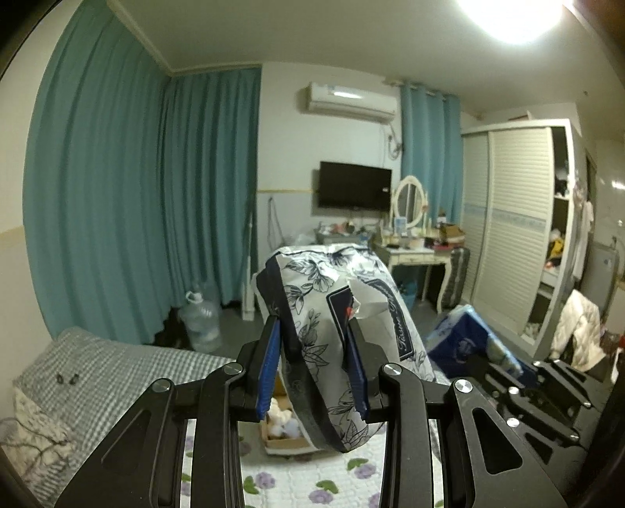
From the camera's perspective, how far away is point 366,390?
0.068 metres

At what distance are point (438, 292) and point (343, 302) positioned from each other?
99.77 inches

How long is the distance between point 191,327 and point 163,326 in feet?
1.564

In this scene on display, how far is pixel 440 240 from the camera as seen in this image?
2118 mm

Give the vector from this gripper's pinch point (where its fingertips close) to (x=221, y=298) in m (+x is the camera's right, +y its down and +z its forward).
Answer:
(-0.868, 0.316, 2.094)

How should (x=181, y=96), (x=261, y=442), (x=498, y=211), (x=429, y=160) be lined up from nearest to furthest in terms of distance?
(x=261, y=442) → (x=181, y=96) → (x=498, y=211) → (x=429, y=160)

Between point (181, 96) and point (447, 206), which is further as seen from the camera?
point (447, 206)

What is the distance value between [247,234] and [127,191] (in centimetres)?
114.7

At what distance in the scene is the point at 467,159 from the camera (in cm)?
211.1

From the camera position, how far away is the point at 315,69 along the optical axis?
177.7cm

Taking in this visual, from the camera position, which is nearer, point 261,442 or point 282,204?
point 261,442

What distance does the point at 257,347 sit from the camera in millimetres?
87

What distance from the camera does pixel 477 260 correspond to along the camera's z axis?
6.945 ft

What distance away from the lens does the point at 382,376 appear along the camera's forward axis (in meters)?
0.071

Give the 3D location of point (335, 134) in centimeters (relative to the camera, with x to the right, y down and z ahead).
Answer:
(22.9, -117.9, 199.4)

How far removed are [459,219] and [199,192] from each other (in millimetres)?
2735

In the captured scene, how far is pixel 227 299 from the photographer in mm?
2248

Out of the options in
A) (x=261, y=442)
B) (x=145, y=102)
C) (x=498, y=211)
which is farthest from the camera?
(x=498, y=211)

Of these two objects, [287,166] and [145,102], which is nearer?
[145,102]

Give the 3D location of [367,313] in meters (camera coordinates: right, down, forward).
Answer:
(0.027, 0.024, 0.110)

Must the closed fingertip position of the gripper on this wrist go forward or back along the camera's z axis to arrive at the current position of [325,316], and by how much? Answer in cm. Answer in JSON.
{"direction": "back", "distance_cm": 2.8}

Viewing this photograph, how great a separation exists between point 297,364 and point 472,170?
9.419 ft

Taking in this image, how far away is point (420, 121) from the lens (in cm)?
201.1

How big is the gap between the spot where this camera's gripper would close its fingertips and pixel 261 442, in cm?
46.1

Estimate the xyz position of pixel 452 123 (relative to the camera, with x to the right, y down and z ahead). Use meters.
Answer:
(1.614, -1.573, 2.043)

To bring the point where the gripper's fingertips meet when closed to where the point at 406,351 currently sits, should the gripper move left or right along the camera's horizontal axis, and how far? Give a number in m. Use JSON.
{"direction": "right", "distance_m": 0.050}

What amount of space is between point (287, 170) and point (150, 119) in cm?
132.2
